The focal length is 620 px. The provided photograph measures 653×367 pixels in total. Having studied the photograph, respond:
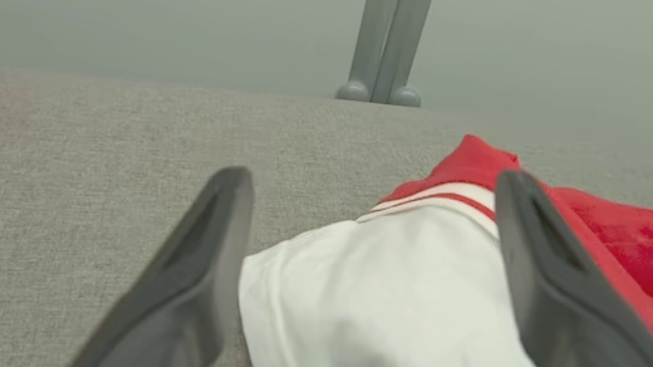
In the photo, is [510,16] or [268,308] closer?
[268,308]

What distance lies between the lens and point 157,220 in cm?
28.1

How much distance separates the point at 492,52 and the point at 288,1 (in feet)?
0.852

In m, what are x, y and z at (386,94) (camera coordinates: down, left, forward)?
(-0.112, -0.075, 0.760)

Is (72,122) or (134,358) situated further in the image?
(72,122)

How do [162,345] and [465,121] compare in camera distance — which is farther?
[465,121]

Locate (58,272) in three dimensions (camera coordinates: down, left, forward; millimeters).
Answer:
(35, 106, 248)

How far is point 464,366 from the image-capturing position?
178mm

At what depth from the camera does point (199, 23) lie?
2.212 feet

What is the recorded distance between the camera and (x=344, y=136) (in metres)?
0.377

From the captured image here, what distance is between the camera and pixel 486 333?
185mm

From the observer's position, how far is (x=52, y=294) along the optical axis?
23.9 cm

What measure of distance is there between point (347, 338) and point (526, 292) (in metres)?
0.118

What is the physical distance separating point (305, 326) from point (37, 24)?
0.582 m

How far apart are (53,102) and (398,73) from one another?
18.51 inches

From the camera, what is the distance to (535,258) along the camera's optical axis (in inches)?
3.26

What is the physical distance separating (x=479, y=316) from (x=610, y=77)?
2.309 ft

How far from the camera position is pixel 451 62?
74.3 cm

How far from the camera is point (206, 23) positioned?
0.675 m

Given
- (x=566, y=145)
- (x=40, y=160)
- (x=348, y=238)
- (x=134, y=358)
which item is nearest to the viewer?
(x=134, y=358)

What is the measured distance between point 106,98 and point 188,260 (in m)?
0.313

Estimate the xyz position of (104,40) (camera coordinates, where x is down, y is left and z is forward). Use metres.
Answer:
(-0.157, 0.241, 0.673)

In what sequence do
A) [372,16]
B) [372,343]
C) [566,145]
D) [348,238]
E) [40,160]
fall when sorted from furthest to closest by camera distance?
[372,16], [566,145], [40,160], [348,238], [372,343]
